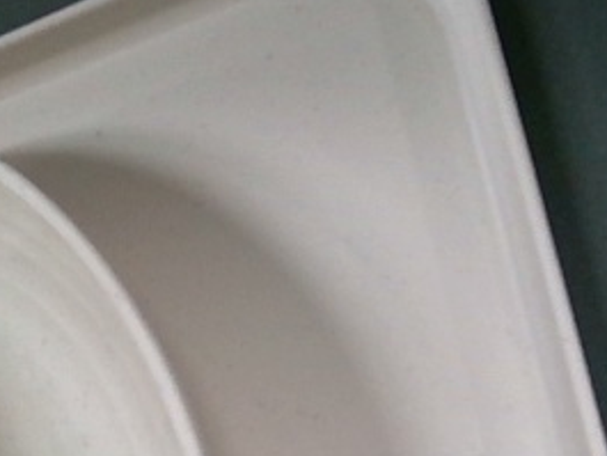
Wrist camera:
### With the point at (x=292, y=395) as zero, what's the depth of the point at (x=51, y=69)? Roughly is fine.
31mm

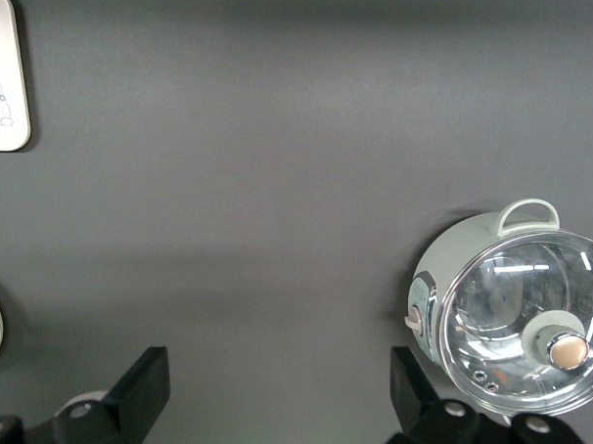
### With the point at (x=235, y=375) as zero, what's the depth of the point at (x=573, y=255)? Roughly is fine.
-155mm

